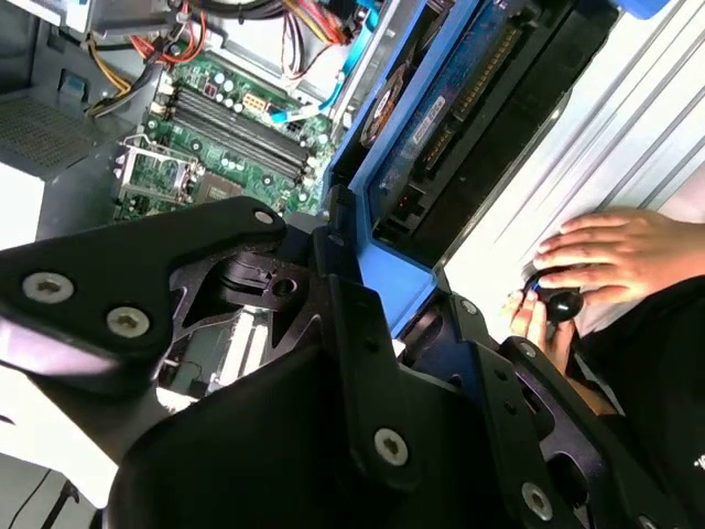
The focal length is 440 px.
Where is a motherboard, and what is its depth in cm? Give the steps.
Location: (206, 143)
Opposite edges: (126, 138), (329, 132)
Size in pixels = √((329 − 126)² + (138 − 132)²) = 203 px
Real size ≈ 19.0 cm
Depth = focal length × real size ÷ size in pixels = 440 × 19.0 ÷ 203 = 41.2 cm
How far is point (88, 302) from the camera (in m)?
0.07
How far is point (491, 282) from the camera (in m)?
0.52
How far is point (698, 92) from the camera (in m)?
0.41
